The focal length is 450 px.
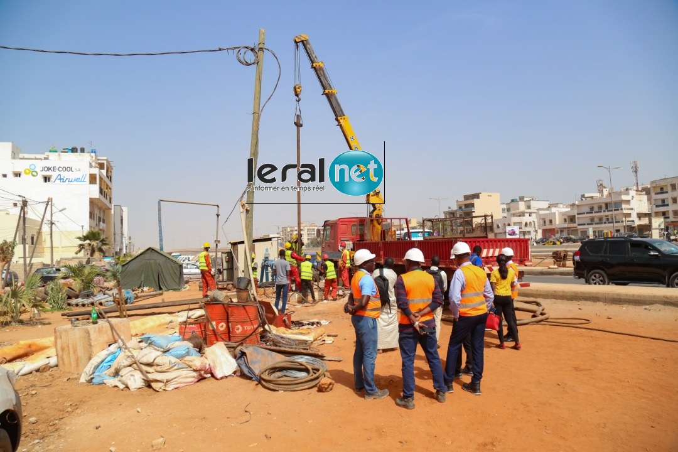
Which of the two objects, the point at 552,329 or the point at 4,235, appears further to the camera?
the point at 4,235

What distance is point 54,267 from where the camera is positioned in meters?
28.2

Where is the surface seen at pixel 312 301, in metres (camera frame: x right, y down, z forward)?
(-0.85, 2.45, 14.63)

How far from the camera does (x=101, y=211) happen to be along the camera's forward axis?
214ft

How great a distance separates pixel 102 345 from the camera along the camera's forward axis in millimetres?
7117

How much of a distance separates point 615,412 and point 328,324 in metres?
6.76

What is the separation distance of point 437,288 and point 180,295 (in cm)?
1641

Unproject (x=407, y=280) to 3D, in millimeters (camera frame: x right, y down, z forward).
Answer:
(790, 630, 5191)

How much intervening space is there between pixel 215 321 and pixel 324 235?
37.7 ft

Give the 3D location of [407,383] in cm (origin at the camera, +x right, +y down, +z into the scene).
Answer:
(77, 179, 509)

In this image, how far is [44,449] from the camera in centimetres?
441

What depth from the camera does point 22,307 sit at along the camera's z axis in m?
13.1

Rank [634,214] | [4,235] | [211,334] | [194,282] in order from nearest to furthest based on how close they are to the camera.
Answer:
[211,334]
[194,282]
[4,235]
[634,214]

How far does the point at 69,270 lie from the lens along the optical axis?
18547mm

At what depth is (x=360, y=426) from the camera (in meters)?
4.65

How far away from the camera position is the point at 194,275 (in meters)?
28.7

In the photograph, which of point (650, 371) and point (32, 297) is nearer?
point (650, 371)

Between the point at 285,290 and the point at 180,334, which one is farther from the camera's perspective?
the point at 285,290

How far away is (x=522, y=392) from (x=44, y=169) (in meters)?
64.0

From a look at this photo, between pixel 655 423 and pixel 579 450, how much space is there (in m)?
1.10

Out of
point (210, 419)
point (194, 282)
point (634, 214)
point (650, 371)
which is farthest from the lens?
point (634, 214)

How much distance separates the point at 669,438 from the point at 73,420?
20.3 ft

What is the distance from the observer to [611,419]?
4551mm
